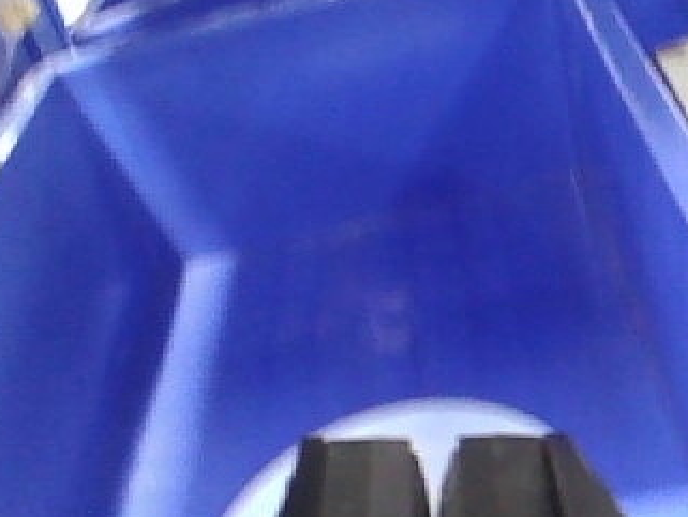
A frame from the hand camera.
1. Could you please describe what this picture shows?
A slightly blurry view looks down into a blue bin, with a round, whitish object at the bottom of the view, partly hidden behind two dark gripper fingers.
2. Tell which is farther away: the spot at pixel (108, 400) or the spot at pixel (5, 355).
The spot at pixel (108, 400).
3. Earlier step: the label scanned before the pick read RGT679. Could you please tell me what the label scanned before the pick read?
It read RGT679.
4. Does the blue bin at (389, 170) fall at a range of less than 20 in from the camera?
No.
